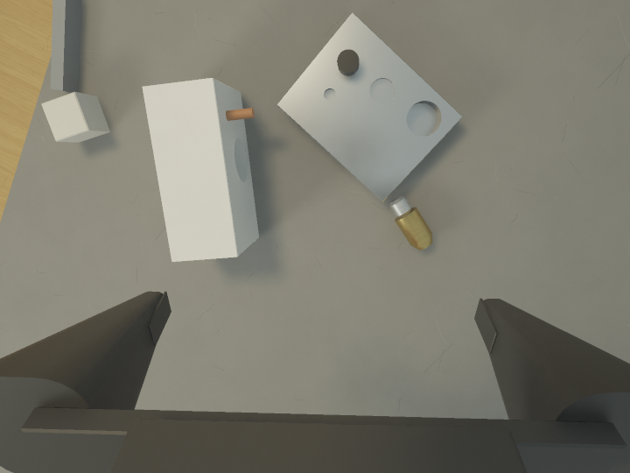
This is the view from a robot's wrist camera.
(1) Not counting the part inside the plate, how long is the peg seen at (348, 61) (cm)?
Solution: 1.2 centimetres
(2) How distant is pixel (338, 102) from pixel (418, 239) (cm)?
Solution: 12.0 centimetres
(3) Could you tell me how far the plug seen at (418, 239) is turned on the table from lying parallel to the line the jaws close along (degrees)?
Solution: 55 degrees
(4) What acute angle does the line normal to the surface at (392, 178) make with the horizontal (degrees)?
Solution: 90 degrees
